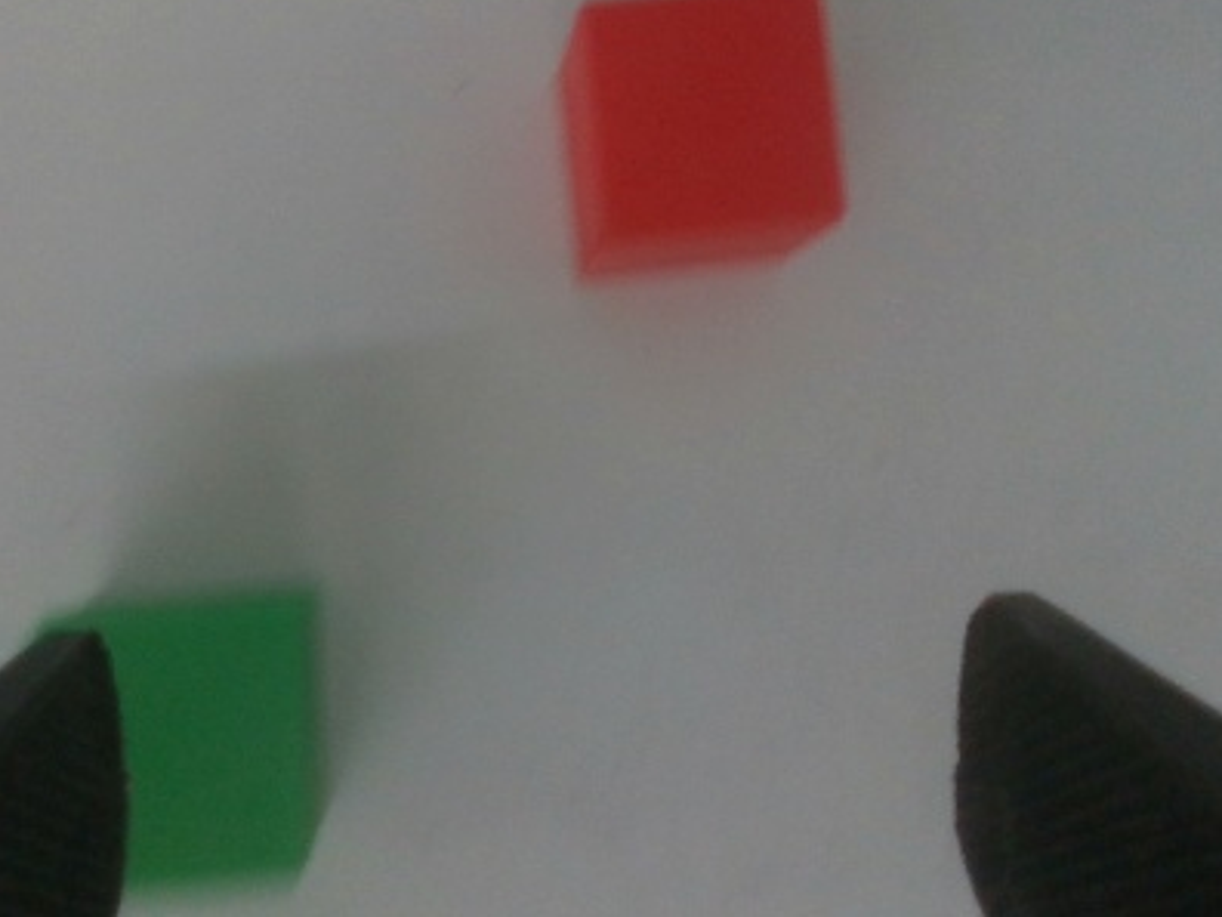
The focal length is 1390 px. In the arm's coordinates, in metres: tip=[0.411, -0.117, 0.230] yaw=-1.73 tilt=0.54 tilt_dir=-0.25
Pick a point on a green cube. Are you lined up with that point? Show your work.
Green cube: pixel (214, 656)
Spot straight below the gripper: (500, 627)
Gap right in the picture ~ -0.055 m
Gap up in the picture ~ -0.002 m
Picture right, in the arm's axes = (cos(yaw), sin(yaw)) = (cos(-1.73), sin(-1.73)) = (-0.159, -0.987)
Picture up, in the arm's axes = (-sin(yaw), cos(yaw)) = (0.987, -0.159)
Move = gap right * picture right + gap up * picture up = -0.055 * (-0.159, -0.987) + (-0.002) * (0.987, -0.159) = (0.007, 0.055) m
New position = tip + move = (0.411, -0.117) + (0.007, 0.055) = (0.418, -0.062) m
Distance to move = sqrt(0.007**2 + 0.055**2) = 0.055 m
Lined up (within 0.02 m)? 0.055 >= 0.02, so no
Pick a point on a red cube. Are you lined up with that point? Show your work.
Red cube: pixel (692, 72)
Spot straight below the gripper: (500, 627)
Gap right in the picture ~ 0.040 m
Gap up in the picture ~ 0.106 m
Picture right, in the arm's axes = (cos(yaw), sin(yaw)) = (cos(-1.73), sin(-1.73)) = (-0.159, -0.987)
Picture up, in the arm's axes = (-sin(yaw), cos(yaw)) = (0.987, -0.159)
Move = gap right * picture right + gap up * picture up = 0.040 * (-0.159, -0.987) + 0.106 * (0.987, -0.159) = (0.098, -0.056) m
New position = tip + move = (0.411, -0.117) + (0.098, -0.056) = (0.509, -0.173) m
Distance to move = sqrt(0.098**2 + (-0.056)**2) = 0.113 m
Lined up (within 0.02 m)? 0.113 >= 0.02, so no
